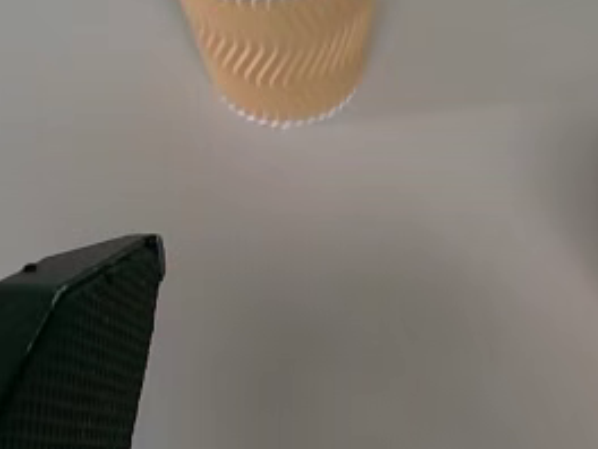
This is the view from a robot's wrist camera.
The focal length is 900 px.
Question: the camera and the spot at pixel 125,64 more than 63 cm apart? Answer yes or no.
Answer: no

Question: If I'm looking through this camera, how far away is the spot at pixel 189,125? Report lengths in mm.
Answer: 310 mm, roughly.

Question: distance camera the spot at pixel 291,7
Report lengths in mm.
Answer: Its depth is about 248 mm.

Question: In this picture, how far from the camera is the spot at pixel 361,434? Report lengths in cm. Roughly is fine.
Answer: 25 cm.

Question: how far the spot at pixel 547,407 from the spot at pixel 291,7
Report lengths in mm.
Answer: I'd say 132 mm.

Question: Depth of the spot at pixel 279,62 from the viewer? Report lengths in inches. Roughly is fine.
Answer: Approximately 11 in.

